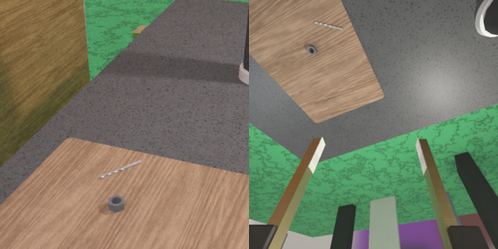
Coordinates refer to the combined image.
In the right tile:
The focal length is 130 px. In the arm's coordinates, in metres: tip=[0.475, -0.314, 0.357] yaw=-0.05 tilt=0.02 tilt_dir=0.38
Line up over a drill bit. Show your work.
Drill bit: at (330, 25)
Going straight down, the gripper lands at: (375, 65)
Offset right in the image ≈ -0.104 m
Offset up in the image ≈ 0.090 m
Image right, in the arm's axes = (cos(yaw), sin(yaw)) = (cos(-0.05), sin(-0.05)) = (0.999, -0.050)
Image up, in the arm's axes = (-sin(yaw), cos(yaw)) = (0.050, 0.999)
Move = offset right × image right + offset up × image up = -0.104 × (0.999, -0.050) + 0.090 × (0.050, 0.999) = (-0.099, 0.095) m
New position = tip + move = (0.475, -0.314) + (-0.099, 0.095) = (0.376, -0.219) m
Distance to move = √((-0.099)² + 0.095²) = 0.137 m
Lined up already (within 0.02 m)? 0.137 ≥ 0.02, so no
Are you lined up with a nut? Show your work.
Nut: at (310, 51)
Going straight down, the gripper lands at: (375, 65)
Offset right in the image ≈ -0.166 m
Offset up in the image ≈ 0.035 m
Image right, in the arm's axes = (cos(yaw), sin(yaw)) = (cos(-0.05), sin(-0.05)) = (0.999, -0.050)
Image up, in the arm's axes = (-sin(yaw), cos(yaw)) = (0.050, 0.999)
Move = offset right × image right + offset up × image up = -0.166 × (0.999, -0.050) + 0.035 × (0.050, 0.999) = (-0.164, 0.043) m
New position = tip + move = (0.475, -0.314) + (-0.164, 0.043) = (0.311, -0.271) m
Distance to move = √((-0.164)² + 0.043²) = 0.170 m
Lined up (within 0.02 m)? 0.170 ≥ 0.02, so no
